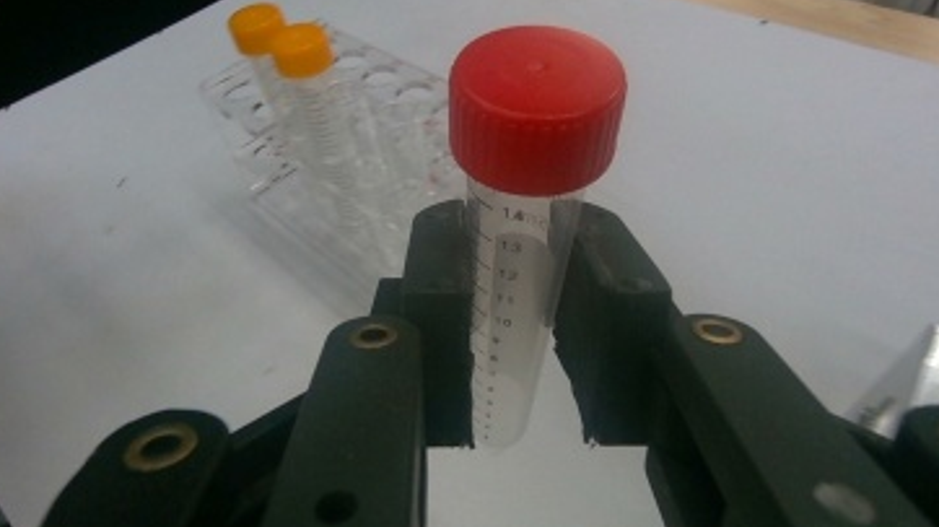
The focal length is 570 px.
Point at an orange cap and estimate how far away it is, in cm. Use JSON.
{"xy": [255, 22], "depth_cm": 20.7}
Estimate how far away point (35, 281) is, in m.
0.299
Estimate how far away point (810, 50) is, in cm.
36.9
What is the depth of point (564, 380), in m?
0.237
